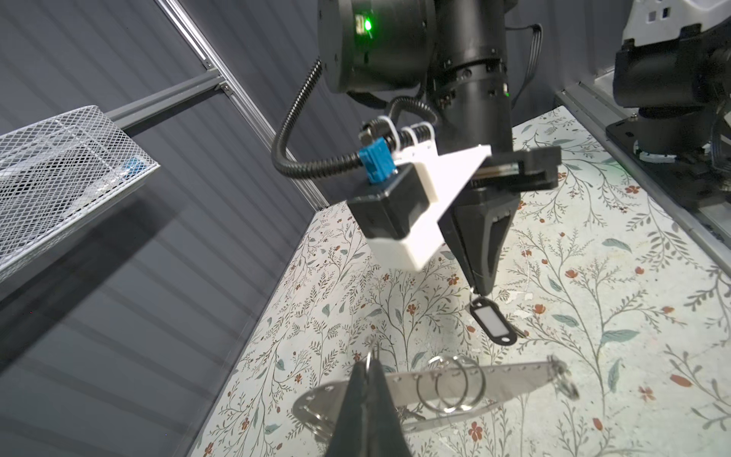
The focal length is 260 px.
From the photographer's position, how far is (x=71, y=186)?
0.36 metres

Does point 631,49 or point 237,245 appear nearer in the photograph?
point 631,49

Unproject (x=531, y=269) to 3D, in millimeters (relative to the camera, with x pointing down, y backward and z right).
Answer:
(50, -335, 216)

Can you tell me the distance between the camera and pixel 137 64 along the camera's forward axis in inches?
21.57

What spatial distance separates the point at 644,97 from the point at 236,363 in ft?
2.55

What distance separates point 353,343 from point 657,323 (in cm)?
34.9

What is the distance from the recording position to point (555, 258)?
0.33m

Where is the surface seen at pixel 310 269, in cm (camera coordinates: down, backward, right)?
(9.4, -64.2, -13.8)

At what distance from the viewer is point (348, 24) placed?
0.13 m

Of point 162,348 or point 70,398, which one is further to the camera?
point 162,348

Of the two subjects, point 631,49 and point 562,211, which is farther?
point 562,211

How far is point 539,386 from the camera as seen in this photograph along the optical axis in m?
0.24

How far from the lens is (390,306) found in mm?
421

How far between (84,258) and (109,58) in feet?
1.23

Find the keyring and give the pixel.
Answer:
(464, 384)

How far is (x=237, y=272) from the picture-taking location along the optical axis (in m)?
0.63

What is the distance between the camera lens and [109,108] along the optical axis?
19.21 inches
